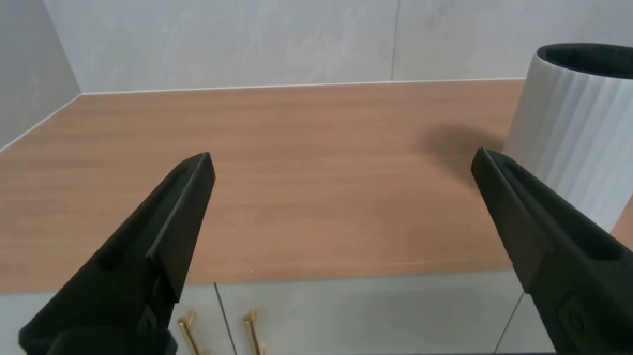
Which one is less deep in the scene, the point at <245, 120> or the point at <85, 187>?
Answer:
point at <85, 187>
Distance of the point at <41, 93> from the lens (cm)? Number only.
Answer:
73.0
Estimate depth: the point at <560, 114>. Give it in cm. Number only.
Answer:
34.9
Relative to the camera, is the point at <194, 332> farther off than the point at <65, 31>? (Y/N)
Answer:
N
